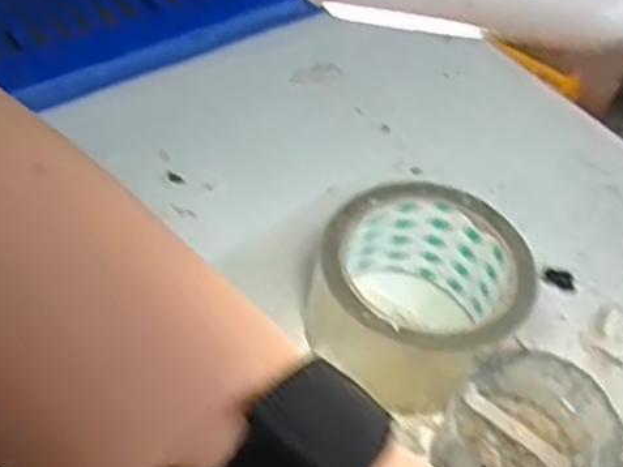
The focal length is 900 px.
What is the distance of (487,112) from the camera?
23.58 inches

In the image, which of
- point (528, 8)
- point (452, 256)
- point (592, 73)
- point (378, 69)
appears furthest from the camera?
point (592, 73)

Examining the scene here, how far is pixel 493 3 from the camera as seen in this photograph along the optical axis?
17.7 centimetres

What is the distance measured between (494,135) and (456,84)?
4.9 centimetres

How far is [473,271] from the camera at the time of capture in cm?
46.9

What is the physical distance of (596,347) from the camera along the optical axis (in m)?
0.481

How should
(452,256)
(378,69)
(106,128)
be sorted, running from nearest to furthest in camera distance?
(452,256)
(106,128)
(378,69)

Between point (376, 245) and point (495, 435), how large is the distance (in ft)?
0.377

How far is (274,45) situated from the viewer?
609 millimetres

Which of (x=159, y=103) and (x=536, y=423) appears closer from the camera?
(x=536, y=423)

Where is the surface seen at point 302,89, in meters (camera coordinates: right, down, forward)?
(-0.007, -0.094, 0.587)

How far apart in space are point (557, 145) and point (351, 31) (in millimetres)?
155

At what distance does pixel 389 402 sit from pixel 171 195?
173 mm

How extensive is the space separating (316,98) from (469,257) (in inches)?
6.67

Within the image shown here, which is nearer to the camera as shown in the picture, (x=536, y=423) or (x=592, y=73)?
(x=536, y=423)

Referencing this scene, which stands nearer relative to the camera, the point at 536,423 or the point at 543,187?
the point at 536,423

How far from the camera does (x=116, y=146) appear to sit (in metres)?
0.534

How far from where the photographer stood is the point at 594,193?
557 millimetres

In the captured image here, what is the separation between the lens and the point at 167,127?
555 mm

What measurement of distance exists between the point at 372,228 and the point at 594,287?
0.457 feet

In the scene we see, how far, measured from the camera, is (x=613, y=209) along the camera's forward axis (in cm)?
55.1

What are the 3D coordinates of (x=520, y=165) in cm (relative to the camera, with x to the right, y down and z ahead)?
(12.8, -4.2, 56.8)

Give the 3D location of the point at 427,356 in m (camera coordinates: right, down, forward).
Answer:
(0.055, 0.059, 0.437)
